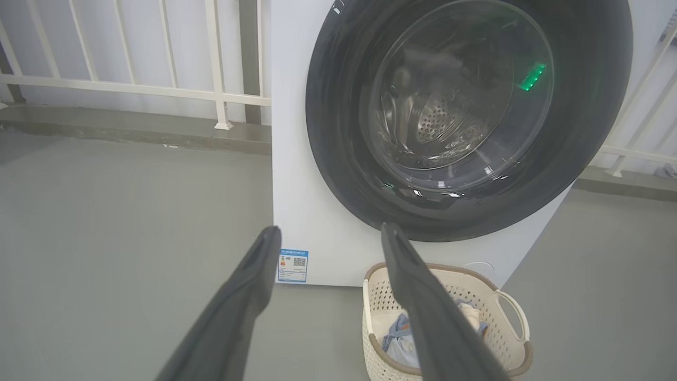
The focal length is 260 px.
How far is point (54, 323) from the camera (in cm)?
48.3
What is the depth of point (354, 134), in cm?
41.6
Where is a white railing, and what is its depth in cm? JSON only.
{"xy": [131, 87], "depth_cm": 108.7}
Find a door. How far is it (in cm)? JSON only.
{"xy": [339, 121], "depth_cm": 39.1}
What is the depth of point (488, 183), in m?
0.472
